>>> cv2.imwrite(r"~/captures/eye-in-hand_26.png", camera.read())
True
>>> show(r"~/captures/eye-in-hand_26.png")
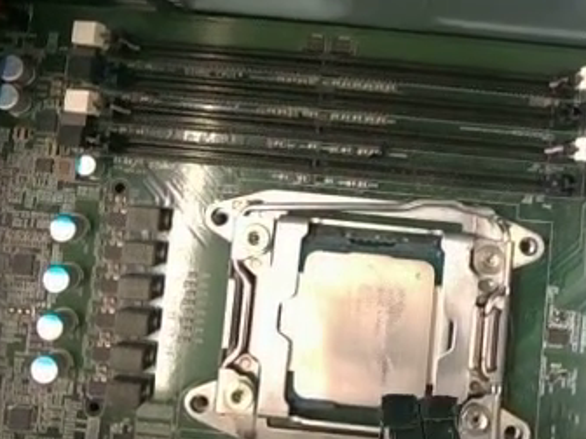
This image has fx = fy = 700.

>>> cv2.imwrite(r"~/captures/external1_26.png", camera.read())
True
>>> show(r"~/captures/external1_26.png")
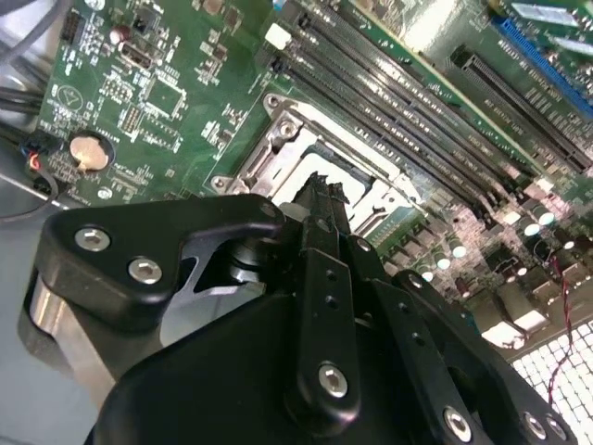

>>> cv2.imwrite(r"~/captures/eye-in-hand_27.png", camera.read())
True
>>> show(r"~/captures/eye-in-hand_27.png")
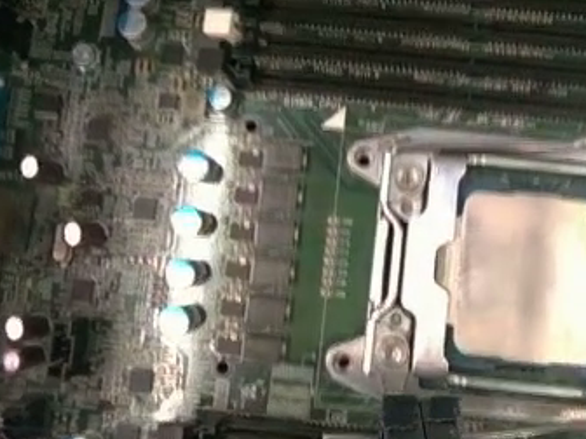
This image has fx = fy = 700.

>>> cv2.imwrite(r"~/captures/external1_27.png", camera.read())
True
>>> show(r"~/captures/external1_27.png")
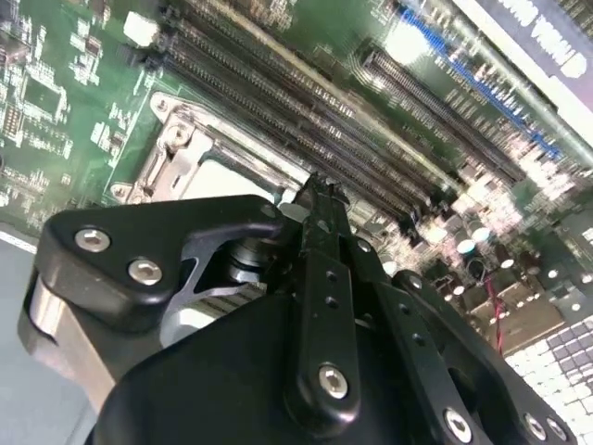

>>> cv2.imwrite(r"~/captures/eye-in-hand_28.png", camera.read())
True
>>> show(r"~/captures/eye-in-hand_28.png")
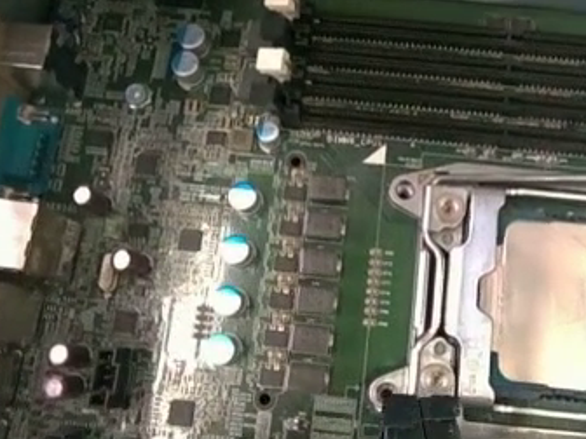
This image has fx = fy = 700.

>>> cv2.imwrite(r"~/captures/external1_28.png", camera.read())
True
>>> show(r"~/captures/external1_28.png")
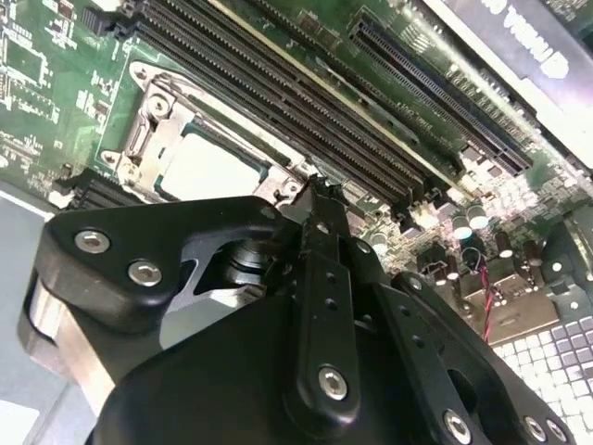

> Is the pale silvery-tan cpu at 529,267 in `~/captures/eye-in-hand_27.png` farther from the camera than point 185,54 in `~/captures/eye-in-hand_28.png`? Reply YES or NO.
NO.
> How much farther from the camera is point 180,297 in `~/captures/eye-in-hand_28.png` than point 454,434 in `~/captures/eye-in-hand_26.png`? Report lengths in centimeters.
6.3 cm.
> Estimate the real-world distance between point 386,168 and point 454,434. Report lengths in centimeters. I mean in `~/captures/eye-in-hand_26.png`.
9.3 cm.
